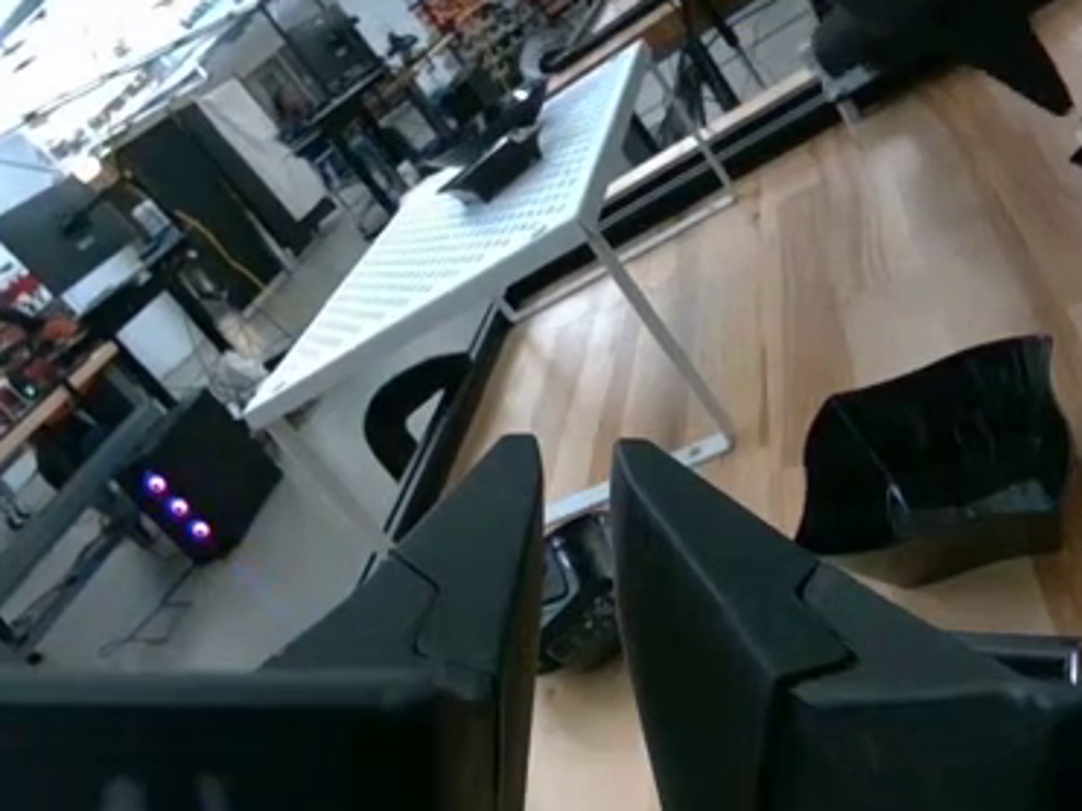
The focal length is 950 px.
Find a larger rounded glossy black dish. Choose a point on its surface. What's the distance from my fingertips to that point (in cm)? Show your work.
Where the fingertips would meet: at (589, 489), depth ≈ 11.0 cm
Larger rounded glossy black dish: at (940, 447), depth ≈ 34.6 cm
Forward = object depth - fingertip depth = 34.6 - 11.0 = 23.6 cm
Right of the fingertips ≈ 15.1 cm
Down from the fingertips ≈ 2.6 cm
Distance = √(forward² + right² + down²) = √(23.6² + 15.1² + 2.6²) = 28.1 cm
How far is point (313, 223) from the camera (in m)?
4.85
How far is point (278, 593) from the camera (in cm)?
296.6
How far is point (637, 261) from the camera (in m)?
0.75
